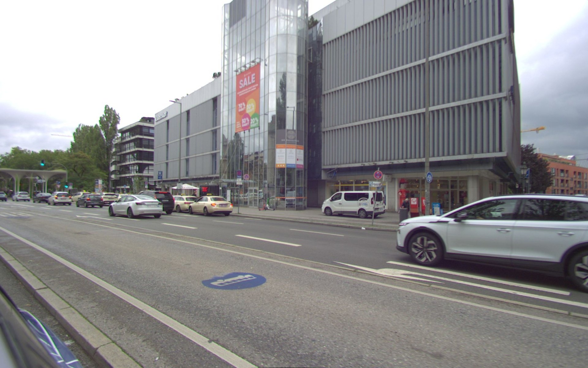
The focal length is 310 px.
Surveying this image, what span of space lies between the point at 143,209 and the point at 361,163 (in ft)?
64.2

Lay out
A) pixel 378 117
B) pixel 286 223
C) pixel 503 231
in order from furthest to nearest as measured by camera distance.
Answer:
1. pixel 378 117
2. pixel 286 223
3. pixel 503 231

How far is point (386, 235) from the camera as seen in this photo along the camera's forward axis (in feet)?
39.3

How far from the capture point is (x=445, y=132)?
2429cm

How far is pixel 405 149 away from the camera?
26.0 metres

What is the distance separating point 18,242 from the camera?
8.02m

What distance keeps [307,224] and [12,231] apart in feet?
38.3

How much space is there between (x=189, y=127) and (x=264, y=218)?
4539cm

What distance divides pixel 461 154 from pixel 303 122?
14750mm

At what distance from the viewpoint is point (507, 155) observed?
813 inches

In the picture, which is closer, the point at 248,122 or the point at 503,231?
the point at 503,231

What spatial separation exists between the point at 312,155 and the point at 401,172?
11.2m

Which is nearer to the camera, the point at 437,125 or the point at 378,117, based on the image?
the point at 437,125

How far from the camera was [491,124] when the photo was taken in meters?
21.2

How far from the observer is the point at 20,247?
736cm

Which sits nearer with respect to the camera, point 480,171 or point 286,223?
point 286,223

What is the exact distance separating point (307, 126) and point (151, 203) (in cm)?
1916

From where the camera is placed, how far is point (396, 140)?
26.6 metres

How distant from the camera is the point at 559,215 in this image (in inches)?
219

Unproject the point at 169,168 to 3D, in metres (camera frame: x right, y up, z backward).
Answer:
(-26.52, 3.09, -67.64)

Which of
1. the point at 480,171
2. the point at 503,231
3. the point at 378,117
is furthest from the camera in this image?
the point at 378,117

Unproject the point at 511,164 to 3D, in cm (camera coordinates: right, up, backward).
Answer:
(1949, 153, -2681)

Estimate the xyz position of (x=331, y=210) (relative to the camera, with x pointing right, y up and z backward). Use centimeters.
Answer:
(331, -209, -2413)
